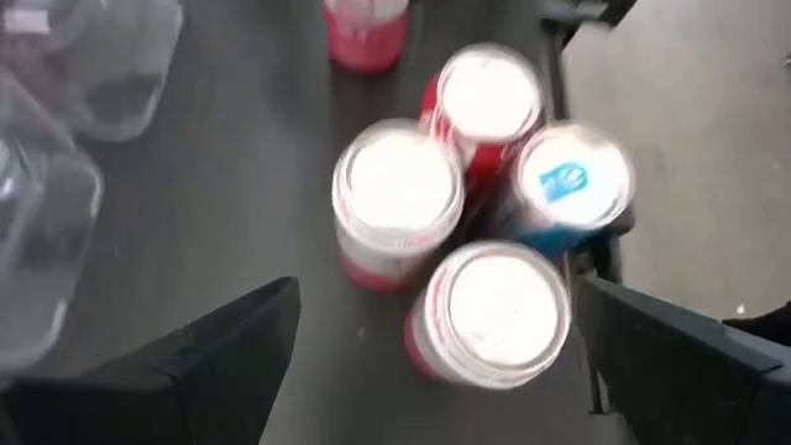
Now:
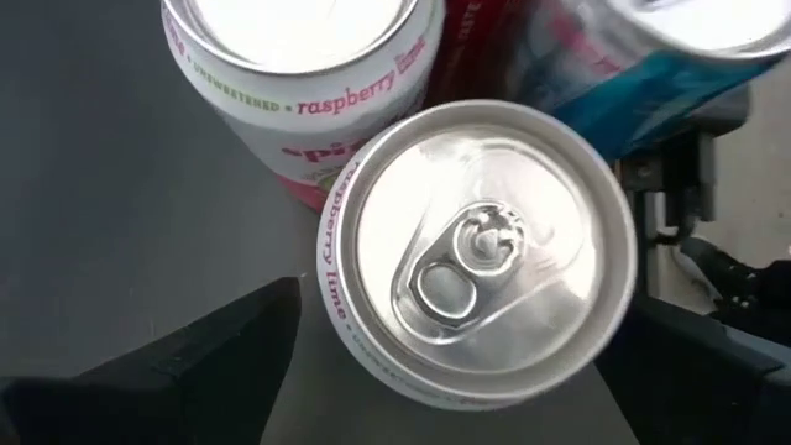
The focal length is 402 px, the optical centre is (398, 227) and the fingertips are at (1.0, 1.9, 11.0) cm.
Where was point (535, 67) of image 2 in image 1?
[506, 217]
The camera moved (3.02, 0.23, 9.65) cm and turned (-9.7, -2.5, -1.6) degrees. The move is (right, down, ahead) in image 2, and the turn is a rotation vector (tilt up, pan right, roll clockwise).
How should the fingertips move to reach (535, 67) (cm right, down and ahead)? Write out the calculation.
In image 1: (506, 217)
Lens distortion: small
Corrected for the turn = (506, 217) rotated by (9.7, 2.5, 1.6) degrees = (528, 151)
Disparity in y = 151 - 67 = 84 px
Pixels from centre = 151 - 227 = -76 px
Depth = (focal length * move down - pixels from centre * move ahead) / disparity = (402 * 0.23 - (-76) * 9.65) / 84 = (92.46 - (-733.4)) / 84 = 825.86 / 84 = 9.8 cm
Right of the camera = (x - centre x) * depth / focal length = (535 - 398) * 9.8 / 402 = 3.3 cm
Down from the camera = (y - centre y) * depth / focal length = (67 - 227) * 9.8 / 402 = -3.9 cm
From the fingertips = (right, down, depth) - fingertips = (3.3, -3.9, 9.8) - (1.0, 1.9, 11.0) = (2.3, -5.8, -1.2) cm
Between the fingers? no
